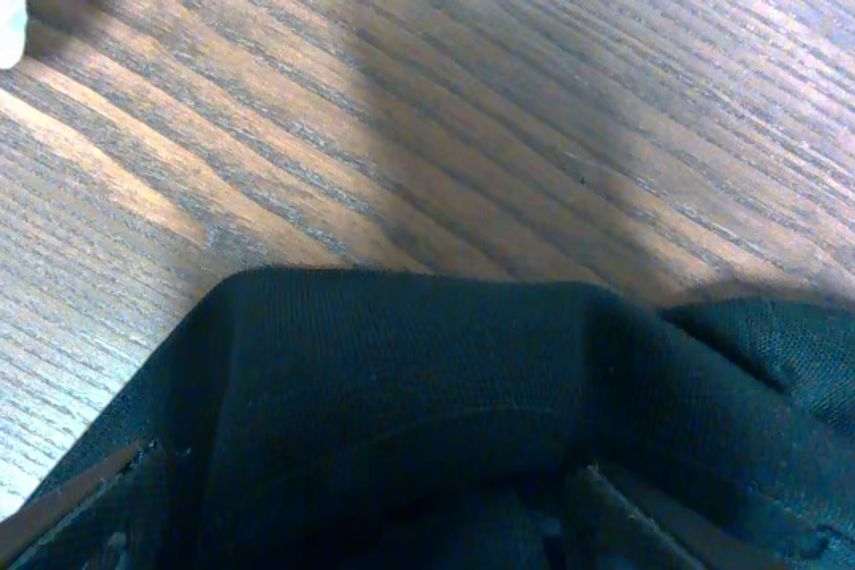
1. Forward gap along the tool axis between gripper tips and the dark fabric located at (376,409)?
Roughly 21 mm.
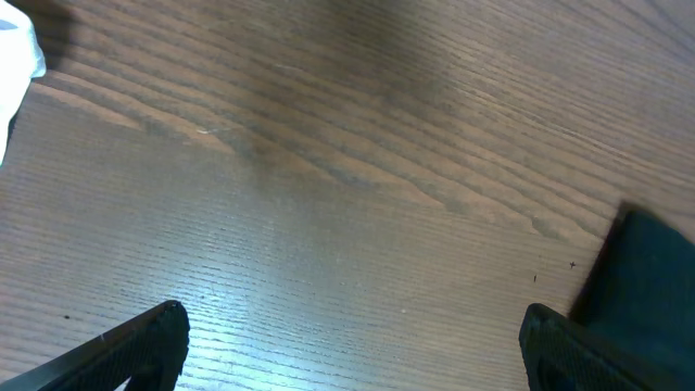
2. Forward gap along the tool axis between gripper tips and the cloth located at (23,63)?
Roughly 130 mm.
